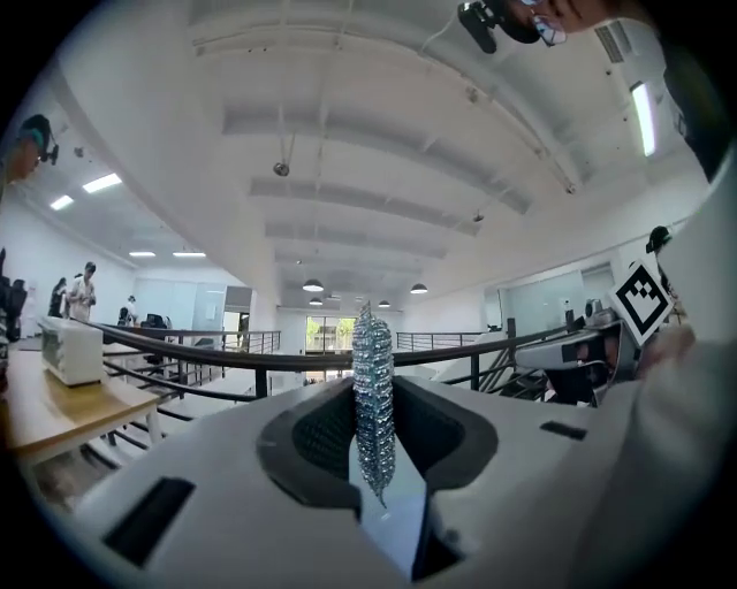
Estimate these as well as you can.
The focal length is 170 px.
point column 504, row 175 vs point column 214, row 308 nearer camera ... point column 504, row 175
closest to lens, point column 375, row 306 or point column 410, row 132 ... point column 410, row 132
measured depth of point column 291, row 350 (meters) ... 6.22
point column 337, row 217 camera range (meters) ... 3.88
depth of point column 440, row 219 (meters) ... 3.95
